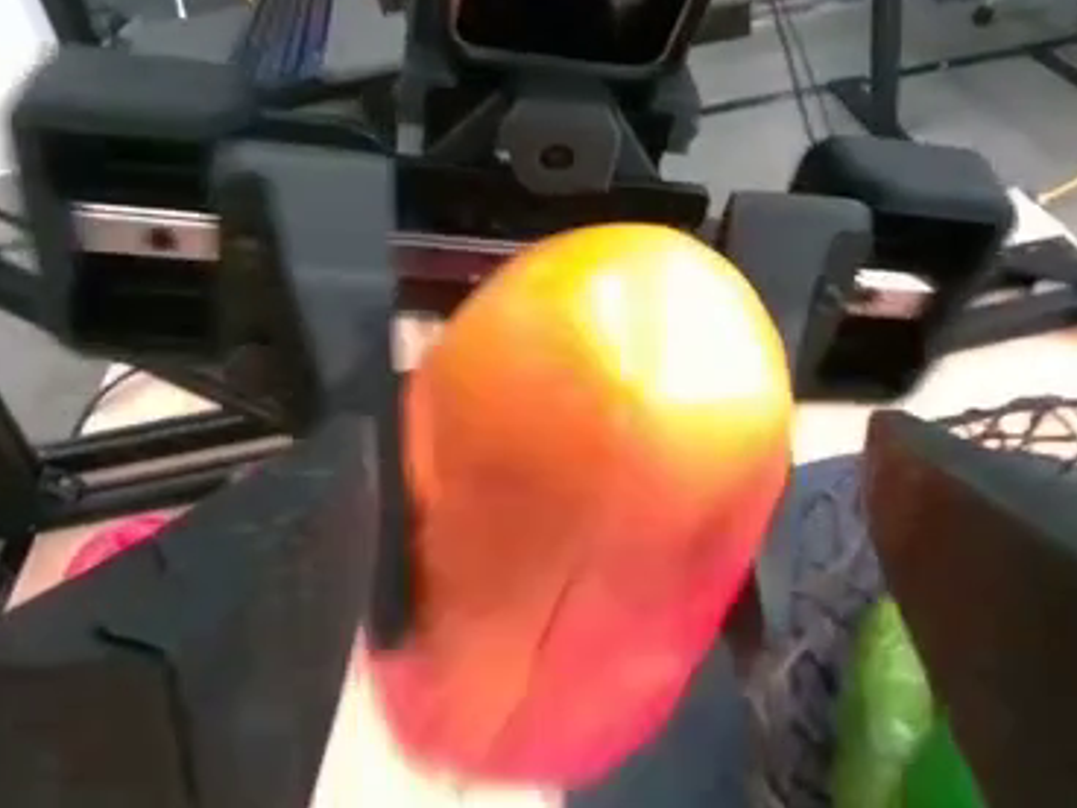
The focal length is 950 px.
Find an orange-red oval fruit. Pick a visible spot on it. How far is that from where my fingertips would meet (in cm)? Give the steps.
Where the fingertips would meet: at (638, 446), depth: about 10.9 cm
Orange-red oval fruit: at (598, 464), depth: about 10.6 cm
Forward = object depth - fingertip depth = 10.6 - 10.9 = -0.3 cm
Right of the fingertips: about -0.5 cm
Down from the fingertips: about 0.1 cm
Total distance = sqrt(forward^2 + right^2 + down^2) = sqrt((-0.3)^2 + (-0.5)^2 + 0.1^2) = 0.6 cm
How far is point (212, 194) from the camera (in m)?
0.161
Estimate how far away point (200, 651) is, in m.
0.061
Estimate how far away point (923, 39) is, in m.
3.141
